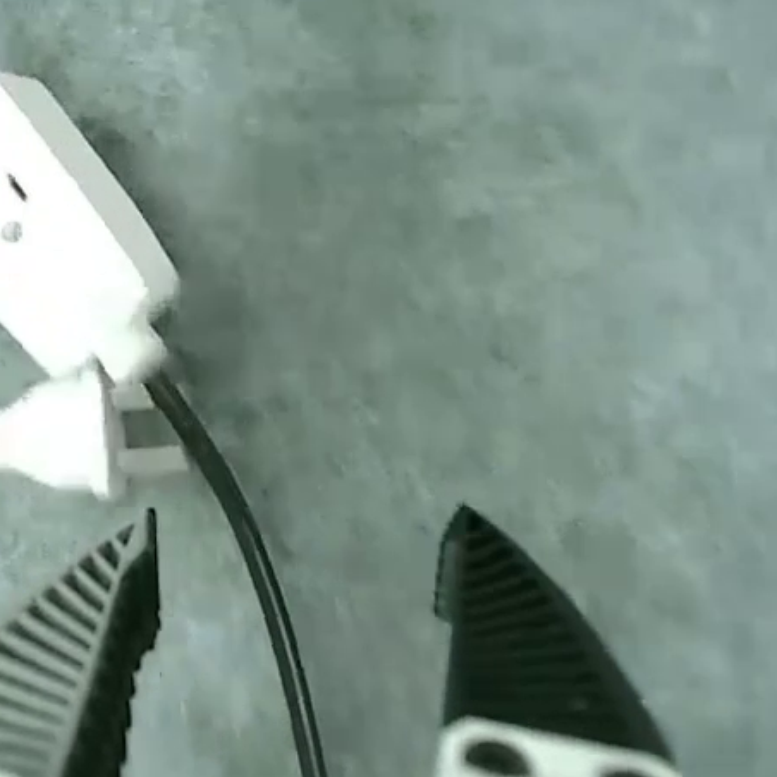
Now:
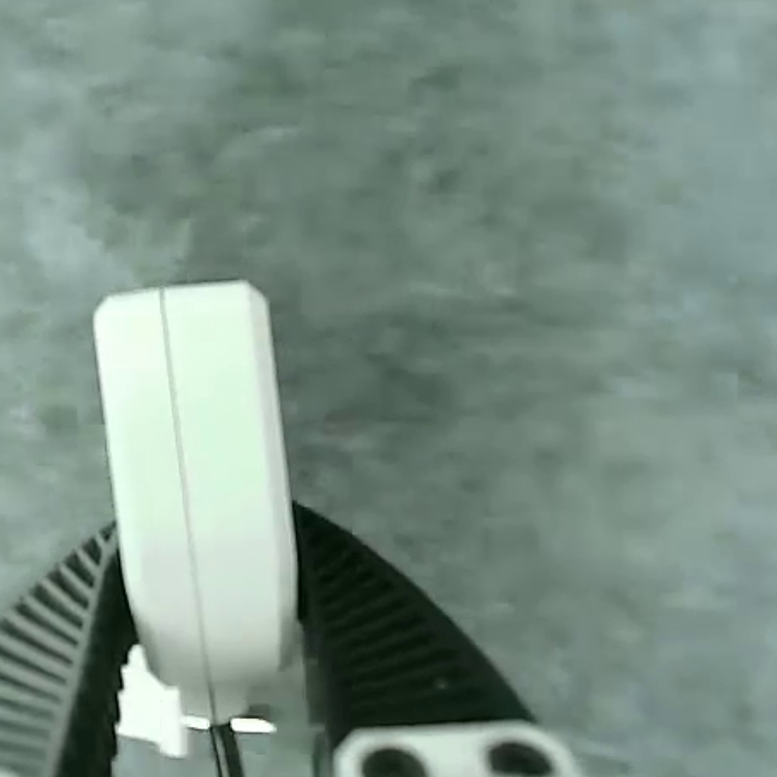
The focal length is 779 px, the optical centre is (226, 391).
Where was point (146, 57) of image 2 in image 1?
out of view
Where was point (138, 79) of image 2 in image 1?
out of view
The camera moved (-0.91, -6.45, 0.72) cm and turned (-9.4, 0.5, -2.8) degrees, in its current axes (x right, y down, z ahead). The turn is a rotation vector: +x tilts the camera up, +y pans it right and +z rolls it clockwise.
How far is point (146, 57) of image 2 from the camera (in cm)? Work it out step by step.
Match in image 1: out of view, so can't triangulate
Depth by eye ≈ 14.4 cm
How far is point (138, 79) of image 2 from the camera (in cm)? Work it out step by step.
Match in image 1: out of view, so can't triangulate
Depth by eye ≈ 14.5 cm
